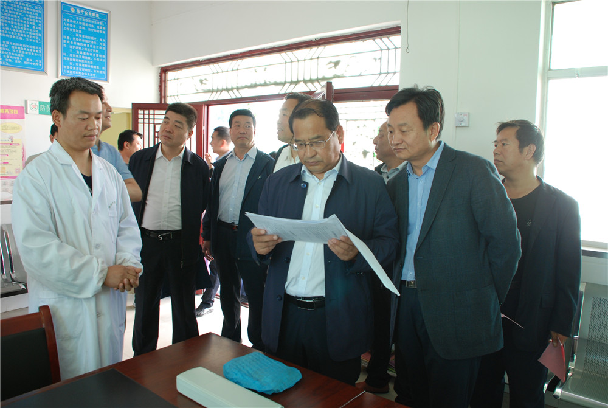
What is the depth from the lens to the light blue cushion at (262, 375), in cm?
132.7
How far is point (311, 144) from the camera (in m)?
1.54
